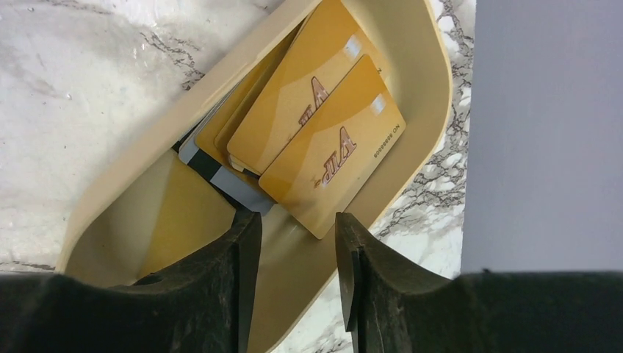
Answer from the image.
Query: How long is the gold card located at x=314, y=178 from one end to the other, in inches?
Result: 3.3
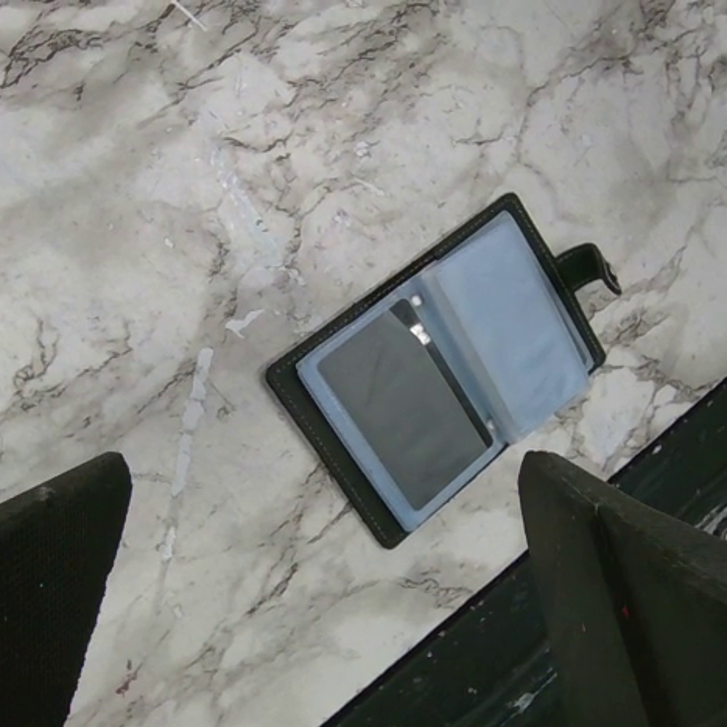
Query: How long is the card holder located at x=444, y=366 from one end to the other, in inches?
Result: 6.7
